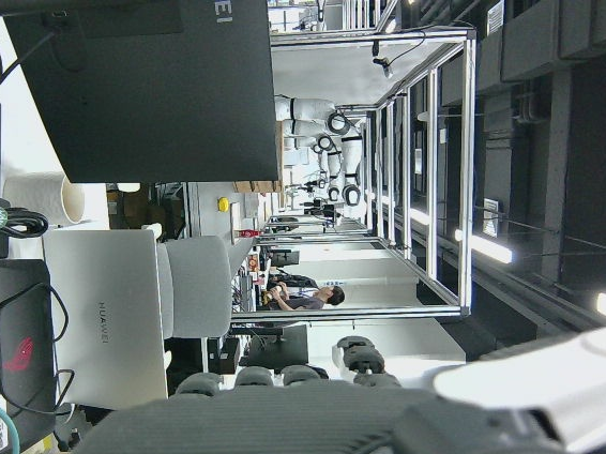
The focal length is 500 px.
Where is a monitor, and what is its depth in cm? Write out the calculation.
Pixel: (160, 86)
Endpoints: (33, 97), (272, 87)
Span in pixels = √((272 - 33)² + (97 - 87)²) = 239 px
Real span ≈ 32.7 cm
Depth = focal length · real span / span in pixels = 500 · 32.7 / 239 = 68.4 cm
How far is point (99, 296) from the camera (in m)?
0.815
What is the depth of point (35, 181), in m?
0.723
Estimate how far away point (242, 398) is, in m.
0.106
